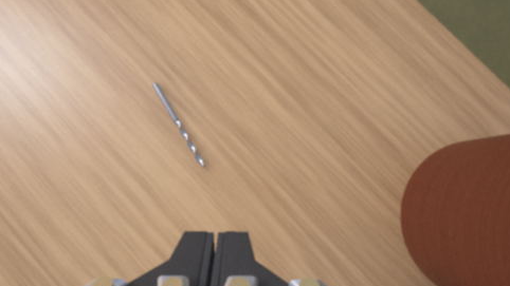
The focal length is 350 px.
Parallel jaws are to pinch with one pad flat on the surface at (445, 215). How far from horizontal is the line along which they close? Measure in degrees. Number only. 0
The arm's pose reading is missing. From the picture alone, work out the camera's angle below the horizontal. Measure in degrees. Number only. 85
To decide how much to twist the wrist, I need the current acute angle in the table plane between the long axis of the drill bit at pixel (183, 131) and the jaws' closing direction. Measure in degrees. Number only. 59
